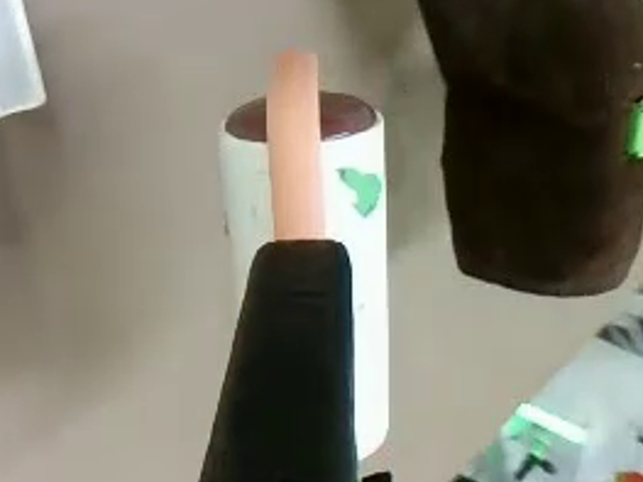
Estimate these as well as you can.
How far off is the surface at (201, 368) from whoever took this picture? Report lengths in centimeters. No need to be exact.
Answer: about 38 cm
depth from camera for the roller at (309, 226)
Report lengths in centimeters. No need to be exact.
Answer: about 18 cm
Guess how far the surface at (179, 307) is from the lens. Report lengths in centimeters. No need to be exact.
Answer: about 36 cm
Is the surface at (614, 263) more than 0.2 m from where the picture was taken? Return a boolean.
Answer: true
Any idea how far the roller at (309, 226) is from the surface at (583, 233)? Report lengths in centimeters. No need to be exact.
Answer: about 24 cm
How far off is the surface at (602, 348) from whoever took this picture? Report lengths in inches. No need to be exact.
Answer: about 35 in
